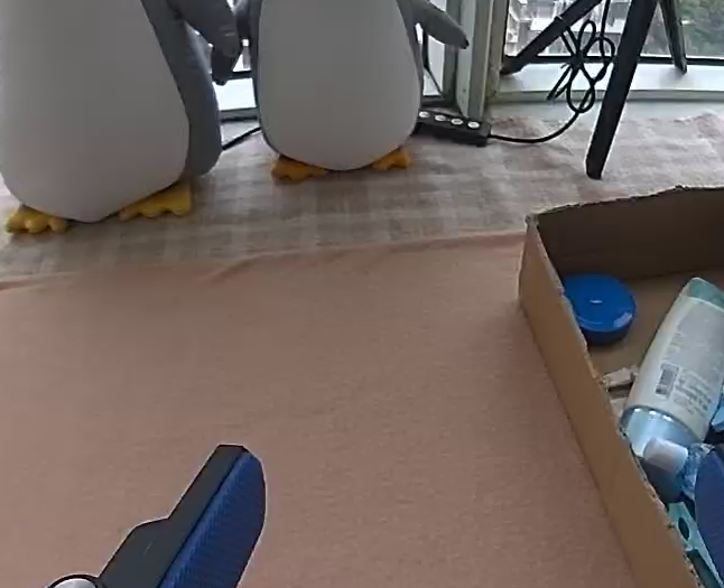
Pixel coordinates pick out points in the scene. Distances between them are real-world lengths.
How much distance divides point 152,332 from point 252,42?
205 millimetres

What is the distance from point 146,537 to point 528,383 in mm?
298

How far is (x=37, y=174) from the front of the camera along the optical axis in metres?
0.44

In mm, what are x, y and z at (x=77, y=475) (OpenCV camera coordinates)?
(-152, 94, 332)

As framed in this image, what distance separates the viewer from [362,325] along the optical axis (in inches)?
15.64

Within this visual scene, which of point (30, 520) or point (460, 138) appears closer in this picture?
point (30, 520)

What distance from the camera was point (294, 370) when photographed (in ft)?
1.24

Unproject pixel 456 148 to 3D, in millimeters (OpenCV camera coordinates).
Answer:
(72, -113, 525)

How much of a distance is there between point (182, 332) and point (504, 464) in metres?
0.20

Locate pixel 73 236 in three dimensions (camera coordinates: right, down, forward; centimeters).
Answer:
(-21.1, -3.9, 46.9)

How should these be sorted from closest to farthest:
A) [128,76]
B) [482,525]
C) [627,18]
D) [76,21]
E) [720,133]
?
[482,525] → [76,21] → [128,76] → [627,18] → [720,133]

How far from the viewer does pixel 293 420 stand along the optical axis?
35.3 centimetres

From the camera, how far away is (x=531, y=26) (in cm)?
55.7

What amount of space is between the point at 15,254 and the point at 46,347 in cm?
10.5

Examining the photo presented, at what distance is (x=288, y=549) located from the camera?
30.3 cm

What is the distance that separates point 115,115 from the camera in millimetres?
429

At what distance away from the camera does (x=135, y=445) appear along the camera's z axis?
34.5cm

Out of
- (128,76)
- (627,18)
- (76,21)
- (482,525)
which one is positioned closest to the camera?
(482,525)

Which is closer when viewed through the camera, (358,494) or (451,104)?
(358,494)

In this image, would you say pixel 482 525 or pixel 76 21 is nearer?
pixel 482 525

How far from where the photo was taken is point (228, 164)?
0.52 m

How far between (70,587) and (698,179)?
1.724 ft

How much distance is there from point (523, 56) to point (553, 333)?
29.6 centimetres
